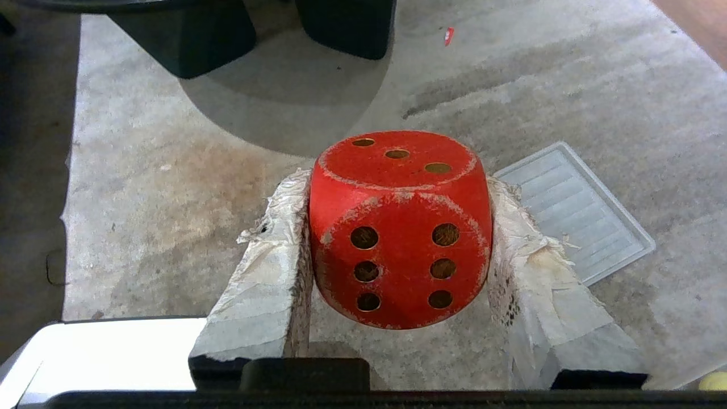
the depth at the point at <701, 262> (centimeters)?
65.8 cm
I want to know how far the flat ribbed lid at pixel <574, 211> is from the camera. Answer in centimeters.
72.1 cm
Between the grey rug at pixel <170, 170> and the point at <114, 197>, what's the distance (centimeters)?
14.2 cm
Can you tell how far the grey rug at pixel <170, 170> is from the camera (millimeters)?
863 mm
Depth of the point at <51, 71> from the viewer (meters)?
1.055 m
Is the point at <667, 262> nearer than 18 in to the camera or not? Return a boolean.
false
